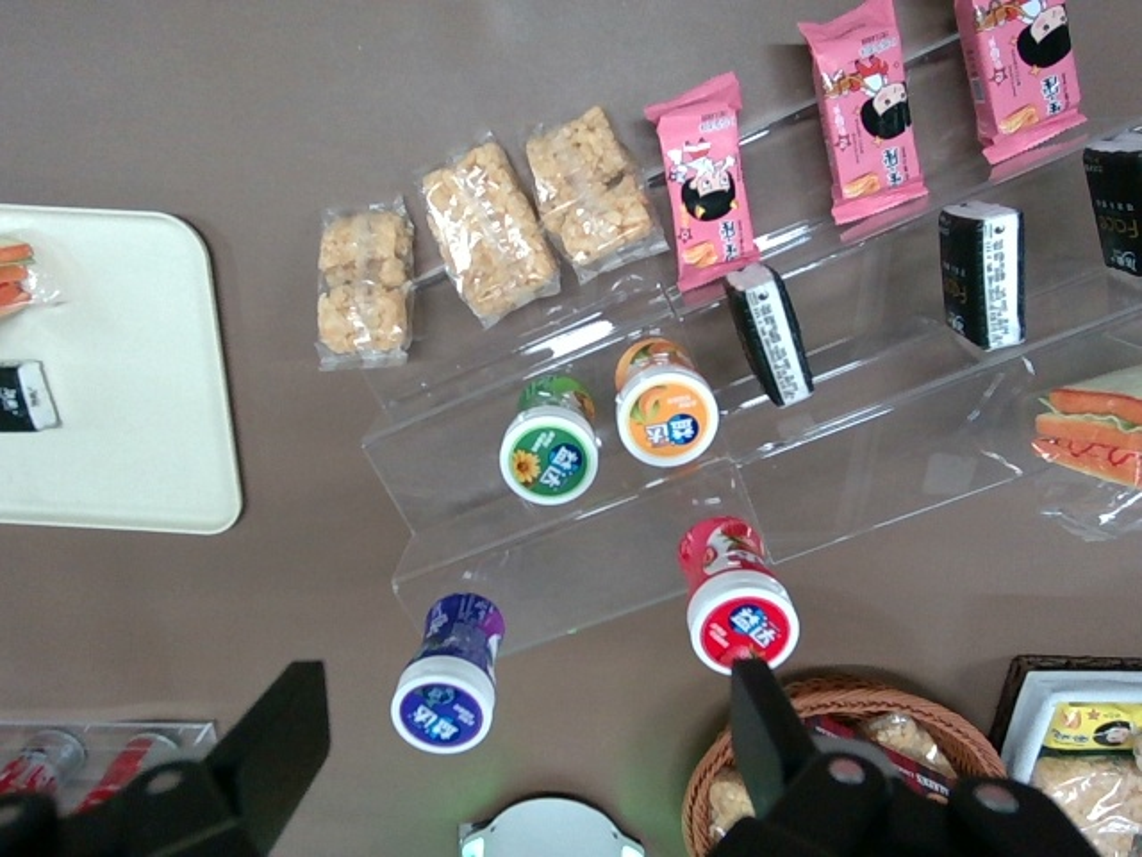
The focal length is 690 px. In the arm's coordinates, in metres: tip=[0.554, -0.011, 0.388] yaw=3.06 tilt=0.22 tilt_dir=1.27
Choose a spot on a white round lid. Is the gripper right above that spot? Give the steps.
White round lid: at (554, 474)
Spot straight below the gripper: (591, 328)
Gap right in the picture ≈ -0.016 m
Gap up in the picture ≈ -0.050 m
Picture right, in the arm's axes = (cos(yaw), sin(yaw)) = (cos(3.06), sin(3.06)) = (-0.997, 0.082)
Picture up, in the arm's axes = (-sin(yaw), cos(yaw)) = (-0.082, -0.997)
Move = gap right * picture right + gap up * picture up = -0.016 * (-0.997, 0.082) + (-0.050) * (-0.082, -0.997) = (0.020, 0.049) m
Target = tip + move = (0.554, -0.011) + (0.020, 0.049) = (0.574, 0.038) m
Length of the move = sqrt(0.020^2 + 0.049^2) = 0.053 m
Lined up (within 0.02 m)? 0.053 >= 0.02, so no
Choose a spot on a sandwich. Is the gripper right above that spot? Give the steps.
Sandwich: at (1089, 432)
Spot straight below the gripper: (591, 328)
Gap right in the picture ≈ 0.268 m
Gap up in the picture ≈ -0.026 m
Picture right, in the arm's axes = (cos(yaw), sin(yaw)) = (cos(3.06), sin(3.06)) = (-0.997, 0.082)
Picture up, in the arm's axes = (-sin(yaw), cos(yaw)) = (-0.082, -0.997)
Move = gap right * picture right + gap up * picture up = 0.268 * (-0.997, 0.082) + (-0.026) * (-0.082, -0.997) = (-0.265, 0.048) m
Target = tip + move = (0.554, -0.011) + (-0.265, 0.048) = (0.289, 0.037) m
Length of the move = sqrt((-0.265)^2 + 0.048^2) = 0.269 m
Lined up (within 0.02 m)? 0.269 >= 0.02, so no
